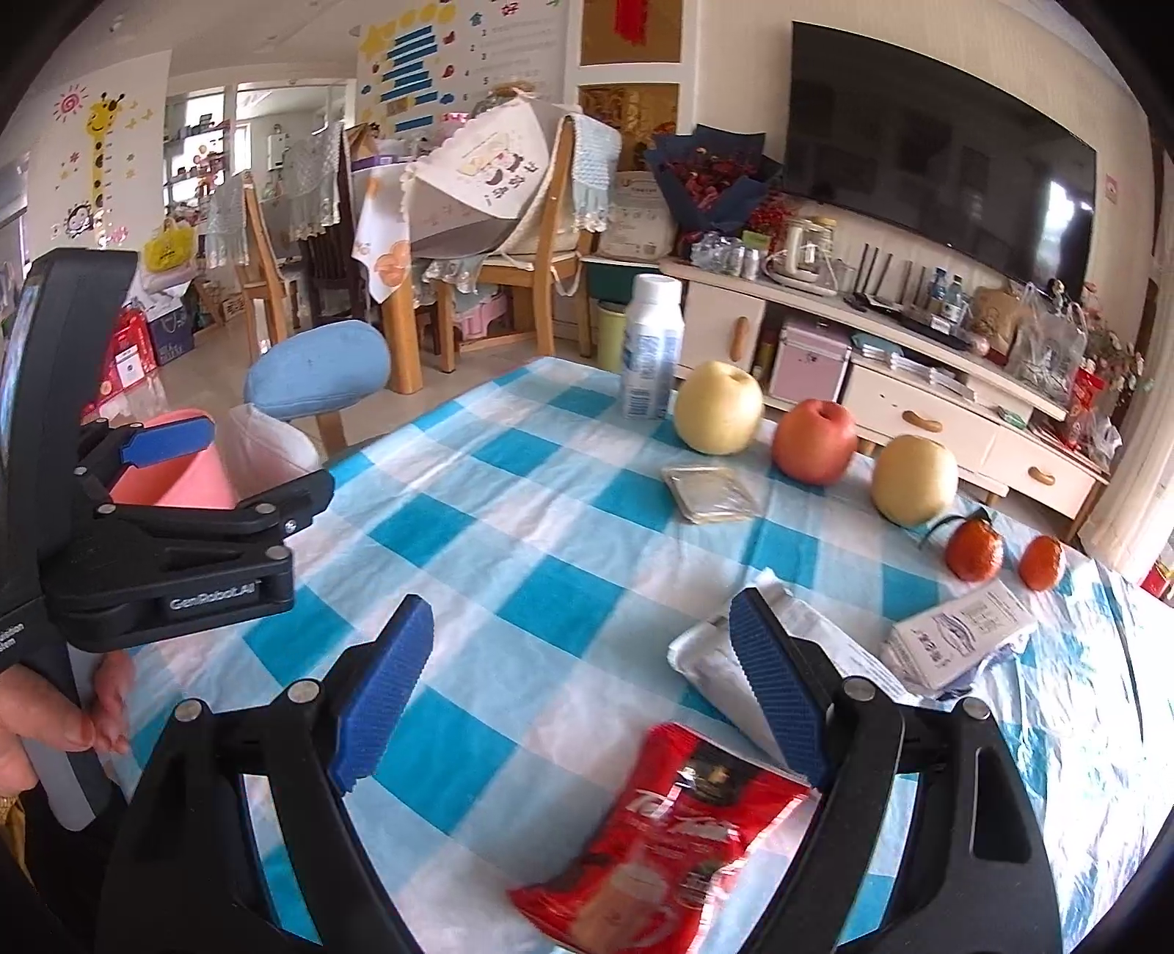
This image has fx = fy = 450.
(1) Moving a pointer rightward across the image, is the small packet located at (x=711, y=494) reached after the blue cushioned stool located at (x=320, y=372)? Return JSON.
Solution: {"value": "yes"}
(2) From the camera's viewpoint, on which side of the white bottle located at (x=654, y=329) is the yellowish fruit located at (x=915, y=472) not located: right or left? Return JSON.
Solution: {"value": "left"}
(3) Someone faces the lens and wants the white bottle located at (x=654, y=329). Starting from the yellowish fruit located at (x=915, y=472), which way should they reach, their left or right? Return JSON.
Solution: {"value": "right"}
